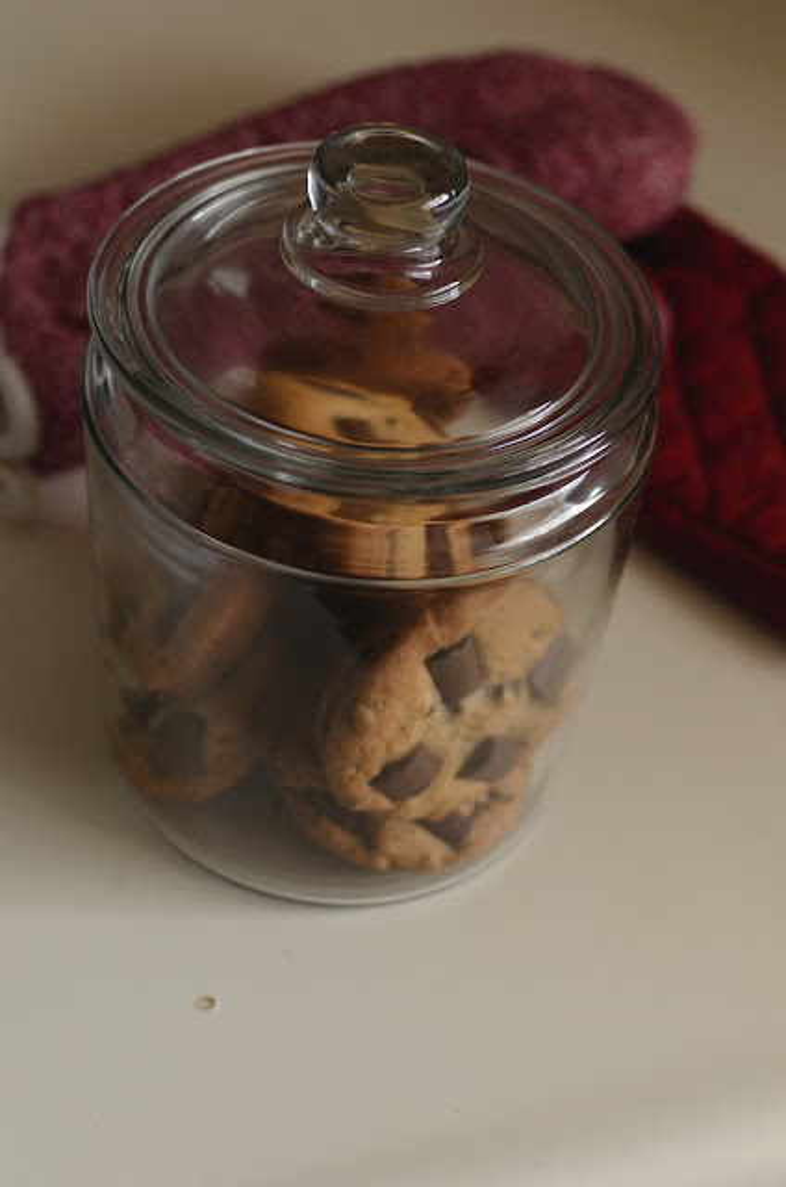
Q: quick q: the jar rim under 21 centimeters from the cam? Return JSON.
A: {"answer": false}
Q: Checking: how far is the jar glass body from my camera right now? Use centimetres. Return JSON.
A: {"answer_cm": 55.5}
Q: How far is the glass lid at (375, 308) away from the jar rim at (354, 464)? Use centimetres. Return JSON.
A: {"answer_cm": 5.1}
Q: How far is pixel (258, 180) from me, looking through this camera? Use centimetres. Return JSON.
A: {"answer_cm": 59.9}
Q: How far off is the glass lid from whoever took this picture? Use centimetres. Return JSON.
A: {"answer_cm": 54.5}
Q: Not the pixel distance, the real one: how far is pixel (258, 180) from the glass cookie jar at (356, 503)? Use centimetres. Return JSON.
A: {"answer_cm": 12.2}
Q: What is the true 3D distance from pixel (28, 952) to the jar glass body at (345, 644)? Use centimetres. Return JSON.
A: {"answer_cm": 12.3}
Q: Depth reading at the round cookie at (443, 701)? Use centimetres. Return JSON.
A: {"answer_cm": 56.4}
